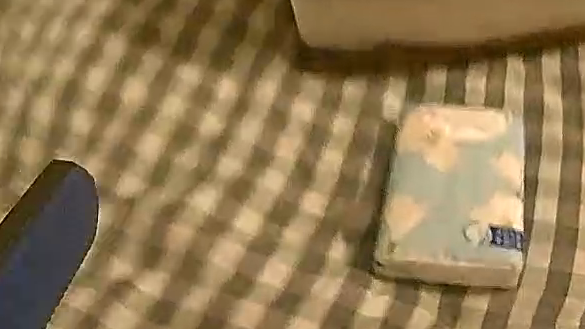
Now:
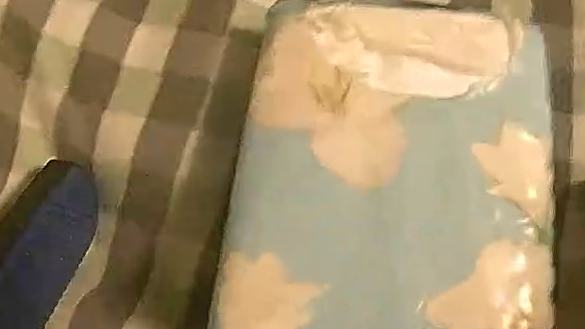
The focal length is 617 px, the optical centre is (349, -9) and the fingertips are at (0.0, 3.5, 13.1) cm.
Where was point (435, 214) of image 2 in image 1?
[472, 182]
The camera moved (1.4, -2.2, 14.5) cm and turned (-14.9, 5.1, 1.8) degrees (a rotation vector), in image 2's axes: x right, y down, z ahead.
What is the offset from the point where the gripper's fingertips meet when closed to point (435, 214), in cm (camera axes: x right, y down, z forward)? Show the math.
In image 1: (472, 182)
Lens distortion: significant, but it mostly cancels in the depth
Without the rotation = (472, 182) rotated by (14.9, -5.1, -1.8) degrees = (415, 11)
Shift in y = 11 - 214 = -203 px
Pixels from centre = 11 - (-9) = 20 px
Depth = (focal length * move down - pixels from centre * move ahead) / shift = (617 * (-2.2) - 20 * 14.5) / (-203) = (-1357.4 - 290) / (-203) = -1647.4 / (-203) = 8.1 cm
Right of the camera ~ 1.2 cm
Down from the camera ~ 3.1 cm
Offset = (right, down, depth) - fingertips = (1.2, 3.1, 8.1) - (0.0, 3.5, 13.1) = (1.2, -0.4, -5.0) cm
Would the fingertips close on that exact spot? maybe
